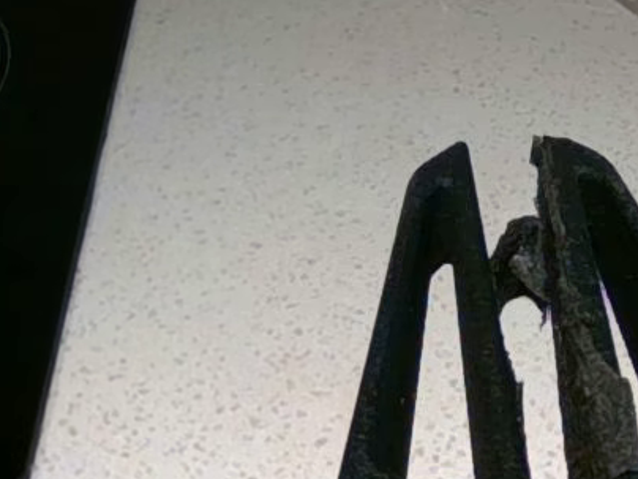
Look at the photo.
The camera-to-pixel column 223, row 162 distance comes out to 51.0 centimeters.
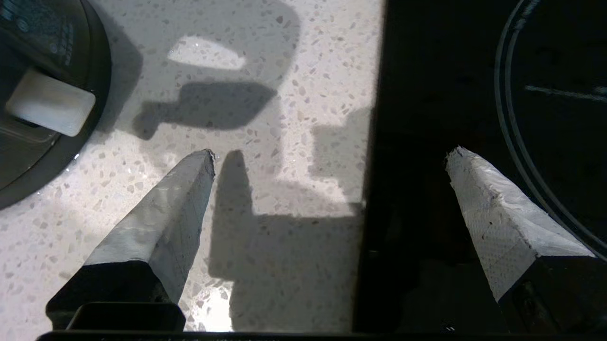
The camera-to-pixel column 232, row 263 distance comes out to 14.2 centimeters.
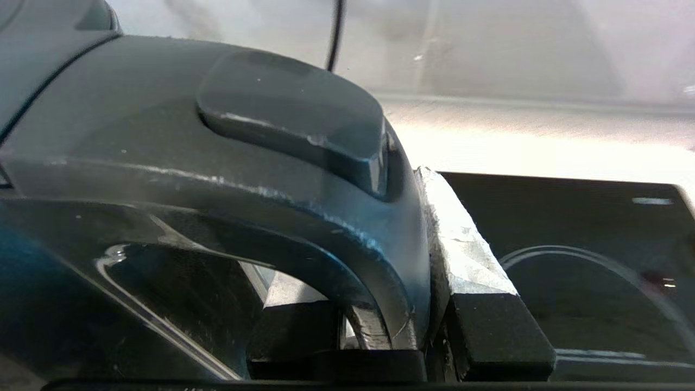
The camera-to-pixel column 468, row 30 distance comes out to 32.4 centimeters.
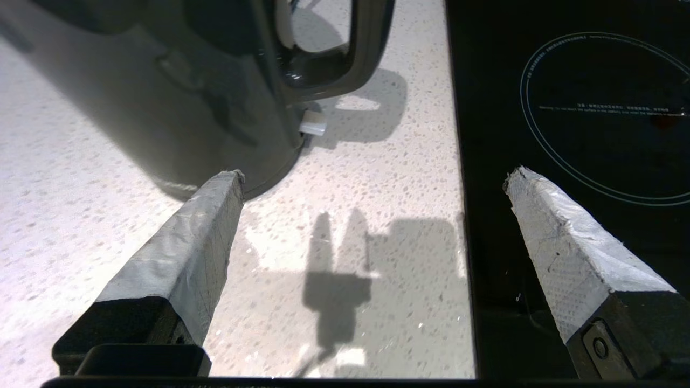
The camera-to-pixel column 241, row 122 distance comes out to 20.1 centimeters.
